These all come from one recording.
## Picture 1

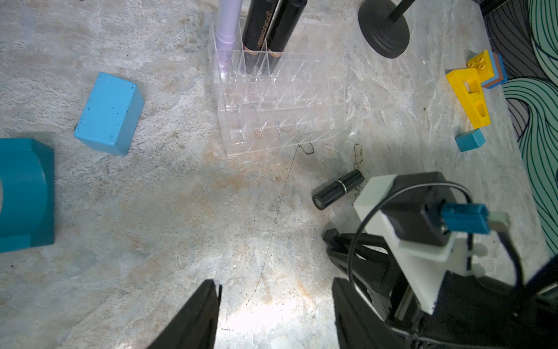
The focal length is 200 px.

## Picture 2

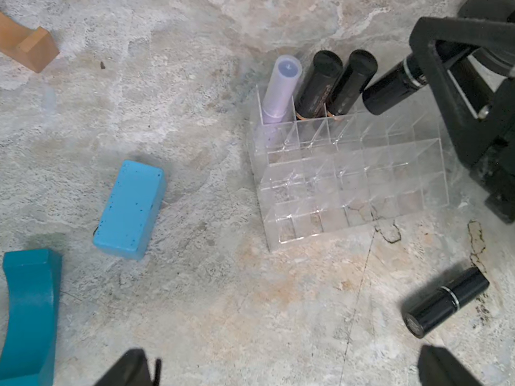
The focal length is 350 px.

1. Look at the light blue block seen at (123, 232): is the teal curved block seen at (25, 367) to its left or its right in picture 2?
Left.
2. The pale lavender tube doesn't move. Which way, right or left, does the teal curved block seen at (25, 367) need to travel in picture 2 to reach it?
Right.
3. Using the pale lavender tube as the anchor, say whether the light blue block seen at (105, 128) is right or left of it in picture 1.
Left.
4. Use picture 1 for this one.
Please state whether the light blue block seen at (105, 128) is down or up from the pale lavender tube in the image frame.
Down.
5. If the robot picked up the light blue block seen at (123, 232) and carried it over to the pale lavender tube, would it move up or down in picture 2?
Up.
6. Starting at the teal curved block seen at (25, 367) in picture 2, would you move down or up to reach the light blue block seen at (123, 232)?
Up.
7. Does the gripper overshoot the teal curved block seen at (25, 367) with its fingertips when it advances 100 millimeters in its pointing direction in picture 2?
Yes.
